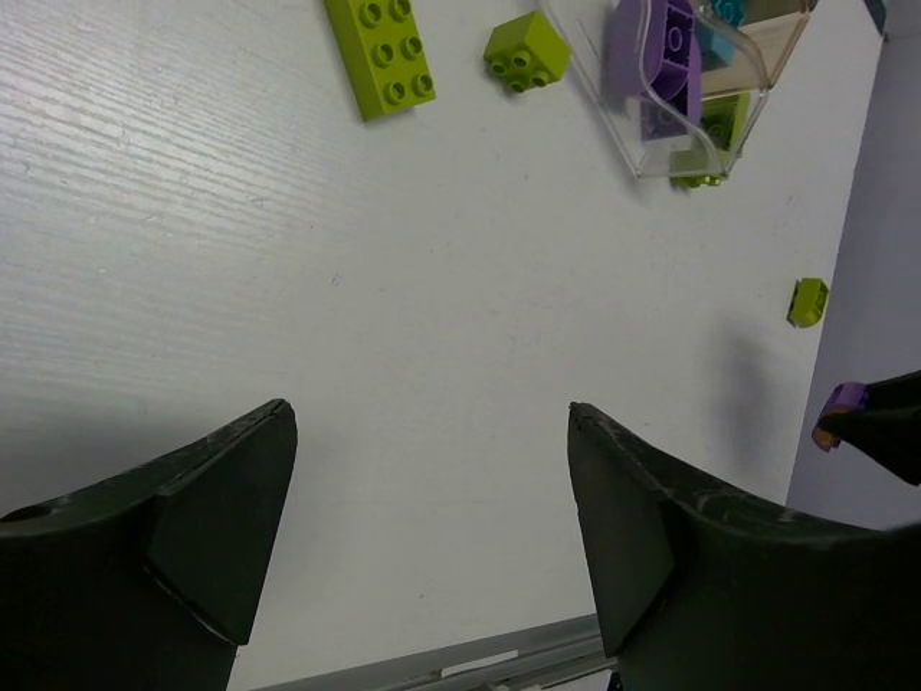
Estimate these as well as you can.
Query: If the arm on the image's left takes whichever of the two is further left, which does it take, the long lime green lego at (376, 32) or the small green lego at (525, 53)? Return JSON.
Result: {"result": "the long lime green lego"}
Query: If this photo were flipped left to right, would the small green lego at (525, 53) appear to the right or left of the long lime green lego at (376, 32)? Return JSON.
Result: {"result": "left"}
